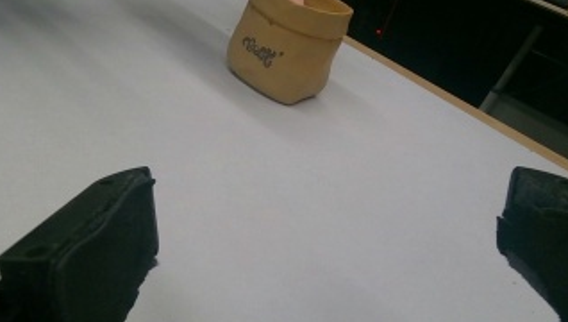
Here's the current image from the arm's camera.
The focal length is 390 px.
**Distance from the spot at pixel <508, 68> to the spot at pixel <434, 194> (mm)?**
approximately 1454 mm

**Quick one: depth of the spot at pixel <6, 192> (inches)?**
approximately 6.7 in

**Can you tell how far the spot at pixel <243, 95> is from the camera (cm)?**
approximately 30.1 cm

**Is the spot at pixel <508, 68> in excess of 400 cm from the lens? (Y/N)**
N

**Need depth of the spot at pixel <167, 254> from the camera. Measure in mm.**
approximately 169 mm

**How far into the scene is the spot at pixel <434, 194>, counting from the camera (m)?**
approximately 0.267 m

